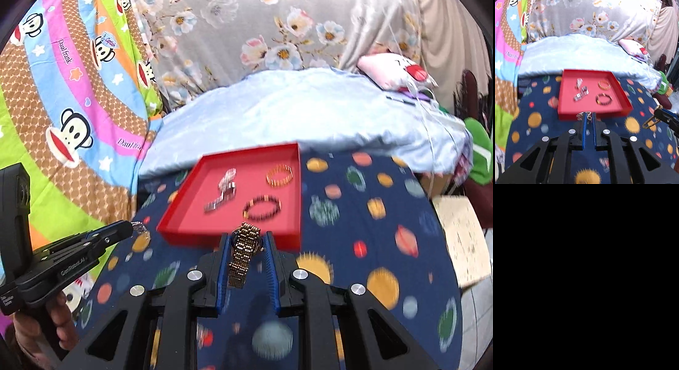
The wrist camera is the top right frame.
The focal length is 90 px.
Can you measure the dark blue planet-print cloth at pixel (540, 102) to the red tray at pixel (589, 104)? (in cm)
18.7cm
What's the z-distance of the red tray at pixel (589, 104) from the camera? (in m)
0.318m
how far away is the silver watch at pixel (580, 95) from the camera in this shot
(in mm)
334mm
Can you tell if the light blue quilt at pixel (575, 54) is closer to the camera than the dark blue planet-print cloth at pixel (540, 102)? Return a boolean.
false
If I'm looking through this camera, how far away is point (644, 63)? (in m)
0.795m
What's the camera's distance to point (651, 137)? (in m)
0.232m
